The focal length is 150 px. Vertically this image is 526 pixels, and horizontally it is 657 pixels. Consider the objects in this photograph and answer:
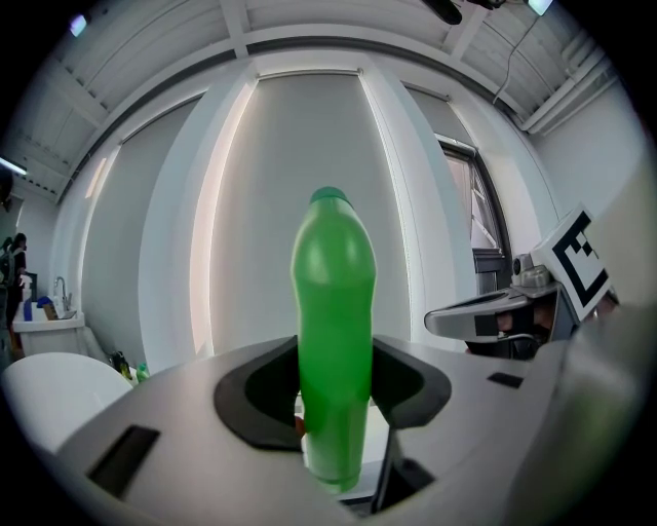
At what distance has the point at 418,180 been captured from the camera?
17.85 inches

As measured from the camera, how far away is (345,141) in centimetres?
61.3

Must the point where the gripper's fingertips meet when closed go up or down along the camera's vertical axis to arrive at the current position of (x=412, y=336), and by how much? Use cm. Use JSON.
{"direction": "down", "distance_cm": 22.6}

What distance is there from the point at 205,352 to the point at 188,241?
0.397 meters

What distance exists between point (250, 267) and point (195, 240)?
0.739 feet

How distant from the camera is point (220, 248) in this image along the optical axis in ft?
1.672

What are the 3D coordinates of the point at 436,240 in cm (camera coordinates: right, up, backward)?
(31.9, 6.0, -40.5)

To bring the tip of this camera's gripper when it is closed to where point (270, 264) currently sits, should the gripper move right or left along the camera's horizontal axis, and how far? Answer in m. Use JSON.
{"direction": "left", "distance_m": 0.209}

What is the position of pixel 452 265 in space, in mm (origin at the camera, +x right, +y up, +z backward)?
(330, -12, -353)

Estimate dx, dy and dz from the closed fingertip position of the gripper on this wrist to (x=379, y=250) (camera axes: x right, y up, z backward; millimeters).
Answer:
(172, 93, -432)

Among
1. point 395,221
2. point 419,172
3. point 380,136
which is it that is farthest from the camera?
point 380,136

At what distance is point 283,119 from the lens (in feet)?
2.044

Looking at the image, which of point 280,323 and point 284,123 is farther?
point 284,123

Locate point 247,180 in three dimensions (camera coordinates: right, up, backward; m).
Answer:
(-0.336, 0.335, -0.557)

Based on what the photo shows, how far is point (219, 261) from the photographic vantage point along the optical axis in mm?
502

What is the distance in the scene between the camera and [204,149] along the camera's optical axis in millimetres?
432

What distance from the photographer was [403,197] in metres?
0.541

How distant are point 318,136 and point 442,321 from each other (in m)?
0.823

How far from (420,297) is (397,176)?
483 mm

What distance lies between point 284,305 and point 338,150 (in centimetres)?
67.5

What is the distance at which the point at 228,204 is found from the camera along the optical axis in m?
0.536

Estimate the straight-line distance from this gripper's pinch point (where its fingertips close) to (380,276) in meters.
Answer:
0.451

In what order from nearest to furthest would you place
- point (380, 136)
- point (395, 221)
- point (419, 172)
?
point (419, 172), point (395, 221), point (380, 136)

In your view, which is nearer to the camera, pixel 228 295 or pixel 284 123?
pixel 228 295

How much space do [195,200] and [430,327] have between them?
0.717 metres

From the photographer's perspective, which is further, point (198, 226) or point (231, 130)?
point (231, 130)

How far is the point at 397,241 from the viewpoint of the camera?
0.551m
